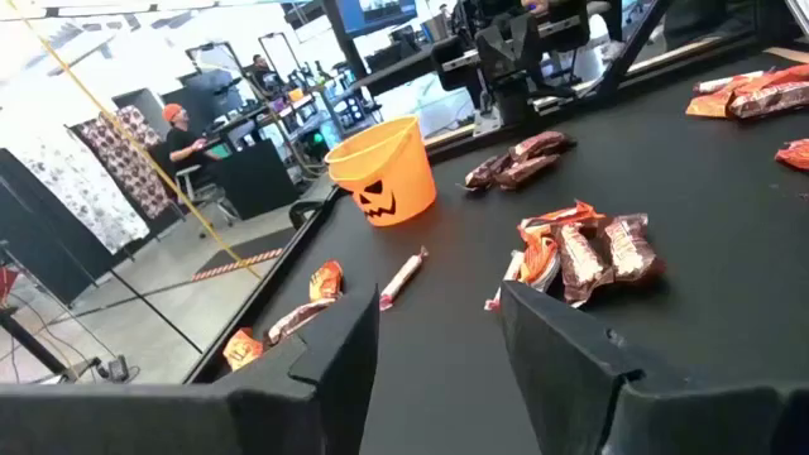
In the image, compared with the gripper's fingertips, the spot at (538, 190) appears higher.
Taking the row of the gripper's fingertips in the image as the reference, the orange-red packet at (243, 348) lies below it.
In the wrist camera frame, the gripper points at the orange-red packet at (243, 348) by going down.
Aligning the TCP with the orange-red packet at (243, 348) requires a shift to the left.
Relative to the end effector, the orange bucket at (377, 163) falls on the left.
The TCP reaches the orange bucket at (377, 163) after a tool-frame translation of 2.0 inches to the left, 1.7 inches down and 17.1 inches forward.
